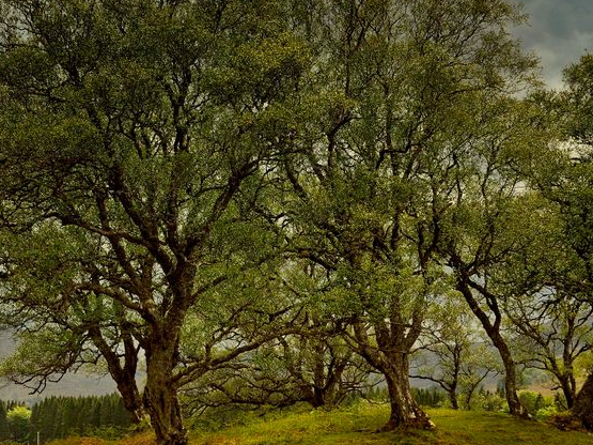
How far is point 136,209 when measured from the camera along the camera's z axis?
25.0m

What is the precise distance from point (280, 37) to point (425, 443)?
68.7ft

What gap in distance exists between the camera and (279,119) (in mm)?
25142

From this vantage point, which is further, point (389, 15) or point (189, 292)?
point (389, 15)

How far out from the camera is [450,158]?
3494cm

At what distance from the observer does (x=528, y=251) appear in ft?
117

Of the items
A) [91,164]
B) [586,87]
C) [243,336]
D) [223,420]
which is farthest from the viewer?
[223,420]

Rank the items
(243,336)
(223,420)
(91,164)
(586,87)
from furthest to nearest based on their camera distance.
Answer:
(223,420) > (586,87) > (243,336) > (91,164)

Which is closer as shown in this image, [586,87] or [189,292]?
[189,292]

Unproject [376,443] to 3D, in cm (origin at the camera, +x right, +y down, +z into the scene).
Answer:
(402, 1095, 3265)

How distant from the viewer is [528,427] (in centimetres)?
3730

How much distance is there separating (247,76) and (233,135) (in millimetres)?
2361

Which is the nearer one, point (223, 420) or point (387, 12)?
point (387, 12)

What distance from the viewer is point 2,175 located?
23.3 meters

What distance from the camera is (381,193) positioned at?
30478 mm

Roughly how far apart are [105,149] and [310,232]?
10.1m

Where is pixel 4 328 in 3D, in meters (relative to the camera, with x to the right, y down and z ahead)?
(-12.41, 4.49, 28.42)

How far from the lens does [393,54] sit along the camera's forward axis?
108 ft

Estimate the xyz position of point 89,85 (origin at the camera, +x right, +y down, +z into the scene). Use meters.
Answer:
(-7.57, -5.05, 23.77)

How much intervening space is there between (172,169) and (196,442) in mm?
19484

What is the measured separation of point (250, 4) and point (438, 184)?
13.7m

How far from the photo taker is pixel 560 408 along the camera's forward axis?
230ft

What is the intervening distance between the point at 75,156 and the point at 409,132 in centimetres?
1690
